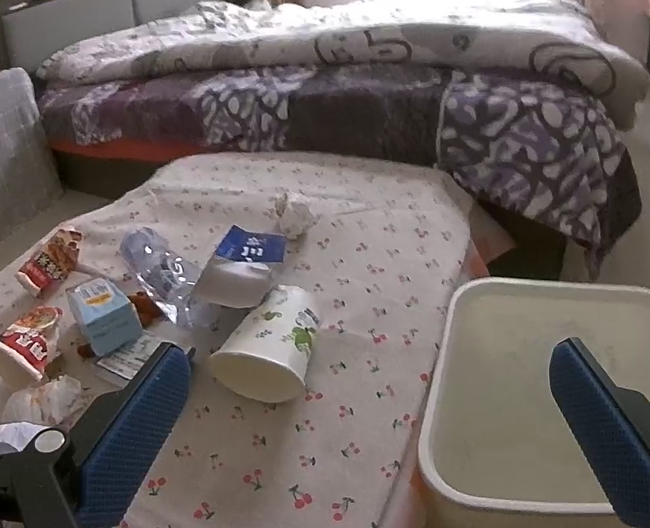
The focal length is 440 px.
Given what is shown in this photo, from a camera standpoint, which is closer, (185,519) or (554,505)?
(554,505)

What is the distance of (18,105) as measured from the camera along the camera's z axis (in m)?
1.193

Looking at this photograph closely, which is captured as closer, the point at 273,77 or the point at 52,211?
the point at 273,77

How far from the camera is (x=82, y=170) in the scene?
52.73 inches

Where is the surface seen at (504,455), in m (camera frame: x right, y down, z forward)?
(0.179, 0.203, 0.402)

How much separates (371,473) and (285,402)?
3.52 inches

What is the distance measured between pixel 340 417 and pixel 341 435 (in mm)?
16

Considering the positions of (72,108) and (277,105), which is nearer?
(277,105)

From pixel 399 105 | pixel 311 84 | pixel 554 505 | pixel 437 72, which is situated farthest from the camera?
pixel 311 84

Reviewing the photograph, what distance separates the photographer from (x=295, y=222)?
0.482m

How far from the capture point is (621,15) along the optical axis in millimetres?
1706

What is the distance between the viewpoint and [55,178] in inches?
55.08

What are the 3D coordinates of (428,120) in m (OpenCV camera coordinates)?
(0.150, -0.209, 0.613)

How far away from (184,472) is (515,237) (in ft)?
2.043

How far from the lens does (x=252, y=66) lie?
93.3 cm

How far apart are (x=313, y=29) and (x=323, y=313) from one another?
71.2cm

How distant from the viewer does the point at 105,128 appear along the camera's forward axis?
107.9 cm

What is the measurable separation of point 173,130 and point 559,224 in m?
0.793

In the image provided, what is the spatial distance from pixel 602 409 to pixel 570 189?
54.7cm

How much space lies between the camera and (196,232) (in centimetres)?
54.7

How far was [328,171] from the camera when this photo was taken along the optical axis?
0.617 metres

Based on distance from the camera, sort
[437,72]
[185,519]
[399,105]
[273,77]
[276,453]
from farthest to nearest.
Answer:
1. [273,77]
2. [437,72]
3. [399,105]
4. [276,453]
5. [185,519]

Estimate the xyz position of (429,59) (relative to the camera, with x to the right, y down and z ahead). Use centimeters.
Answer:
(17.9, -35.7, 70.3)
